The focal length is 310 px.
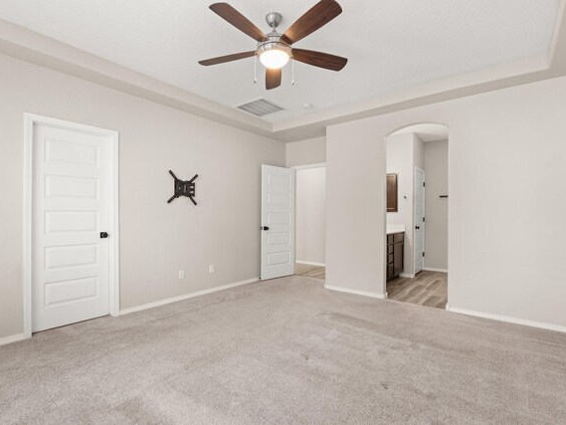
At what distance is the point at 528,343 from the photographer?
2.94 meters

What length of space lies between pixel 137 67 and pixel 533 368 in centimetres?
459

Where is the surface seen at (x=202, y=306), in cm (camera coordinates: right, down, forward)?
(-105, 122, 398)

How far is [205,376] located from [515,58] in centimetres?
410

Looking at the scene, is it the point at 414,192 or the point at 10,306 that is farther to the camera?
the point at 414,192

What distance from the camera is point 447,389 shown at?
2.15 meters

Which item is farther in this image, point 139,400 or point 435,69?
point 435,69

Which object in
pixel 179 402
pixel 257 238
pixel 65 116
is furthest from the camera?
pixel 257 238

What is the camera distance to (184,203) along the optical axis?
4.34 meters

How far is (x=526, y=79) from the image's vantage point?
3.30m

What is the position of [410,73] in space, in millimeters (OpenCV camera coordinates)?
(1417, -1554, 3477)

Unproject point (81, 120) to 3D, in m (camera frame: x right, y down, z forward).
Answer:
(-2.20, -0.99, 3.28)

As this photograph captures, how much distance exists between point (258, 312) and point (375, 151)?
9.14 ft

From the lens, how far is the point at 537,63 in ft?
10.2

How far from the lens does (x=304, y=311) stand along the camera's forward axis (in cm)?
382

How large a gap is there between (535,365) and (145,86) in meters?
4.61

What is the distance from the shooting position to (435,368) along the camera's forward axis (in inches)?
95.9

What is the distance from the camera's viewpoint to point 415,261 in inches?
237

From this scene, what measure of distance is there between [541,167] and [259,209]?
3907 mm

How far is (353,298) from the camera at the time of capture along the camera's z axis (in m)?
4.44

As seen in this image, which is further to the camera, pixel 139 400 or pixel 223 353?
pixel 223 353

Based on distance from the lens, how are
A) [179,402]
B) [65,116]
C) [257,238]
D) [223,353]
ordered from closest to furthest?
[179,402] → [223,353] → [65,116] → [257,238]

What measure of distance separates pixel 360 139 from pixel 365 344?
2968mm
